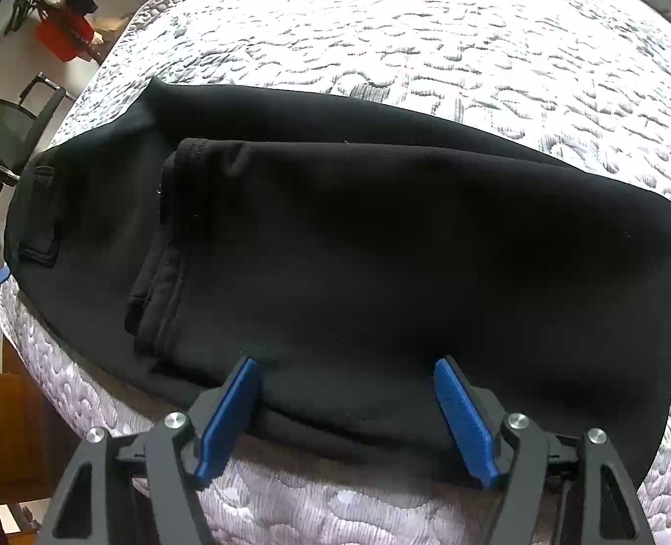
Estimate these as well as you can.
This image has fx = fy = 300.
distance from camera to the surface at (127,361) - 13.8 cm
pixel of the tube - no tube in this image
